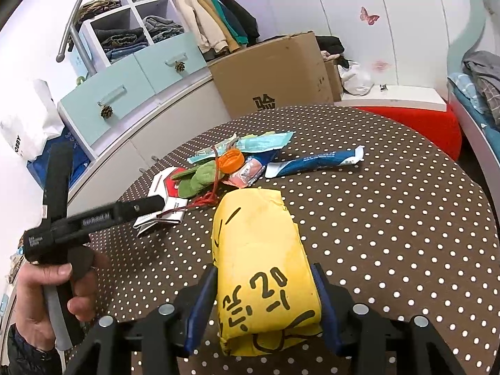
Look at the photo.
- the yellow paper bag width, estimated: 1.8 inches
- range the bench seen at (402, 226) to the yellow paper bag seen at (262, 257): 4.5 inches
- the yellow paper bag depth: 3.9 inches
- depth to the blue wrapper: 8.1 inches
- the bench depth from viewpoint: 5.5 inches
